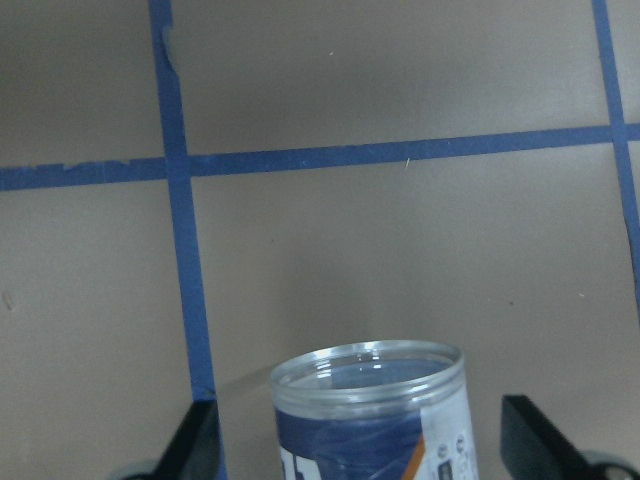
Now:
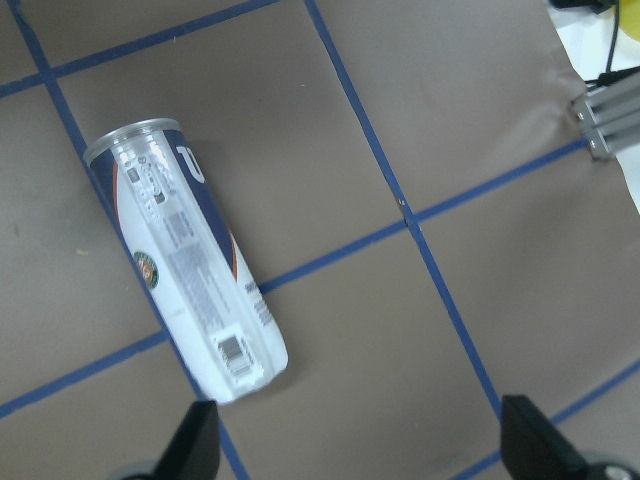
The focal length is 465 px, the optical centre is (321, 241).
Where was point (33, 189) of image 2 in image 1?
[82, 374]
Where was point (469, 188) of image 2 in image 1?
out of view
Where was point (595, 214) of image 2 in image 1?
out of view
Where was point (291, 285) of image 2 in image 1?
out of view
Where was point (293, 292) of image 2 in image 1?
out of view
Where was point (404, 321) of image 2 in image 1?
out of view
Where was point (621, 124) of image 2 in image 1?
out of view
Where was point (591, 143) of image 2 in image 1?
out of view
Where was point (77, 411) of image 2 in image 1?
out of view
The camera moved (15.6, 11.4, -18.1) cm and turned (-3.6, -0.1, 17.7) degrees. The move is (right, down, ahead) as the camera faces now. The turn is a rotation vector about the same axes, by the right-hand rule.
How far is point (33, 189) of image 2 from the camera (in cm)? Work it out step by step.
Match in image 1: (82, 374)
Lens distortion: small
Corrected for the turn = (82, 374) rotated by (3.6, 0.1, -17.7) degrees = (134, 408)
Disparity in y = 408 − 189 = 219 px
Pixels from centre = 408 − 241 = 167 px
Depth = (focal length × move down − pixels from centre × move ahead) / disparity = (465 × 11.4 − 167 × (-18.1)) / 219 = (5301 − (-3022.7)) / 219 = 8323.7 / 219 = 38.0 cm
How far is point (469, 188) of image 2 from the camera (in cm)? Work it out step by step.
Match in image 1: out of view, so can't triangulate
Depth ≈ 45.4 cm
